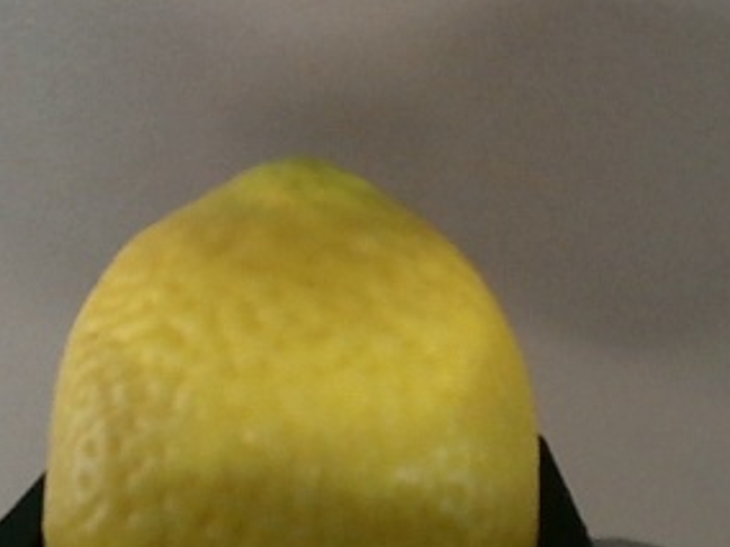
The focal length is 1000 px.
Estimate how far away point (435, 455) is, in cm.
10.8
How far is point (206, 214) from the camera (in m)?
0.126
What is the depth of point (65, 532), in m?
0.112
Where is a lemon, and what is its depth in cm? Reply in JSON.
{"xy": [294, 471], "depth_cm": 10.4}
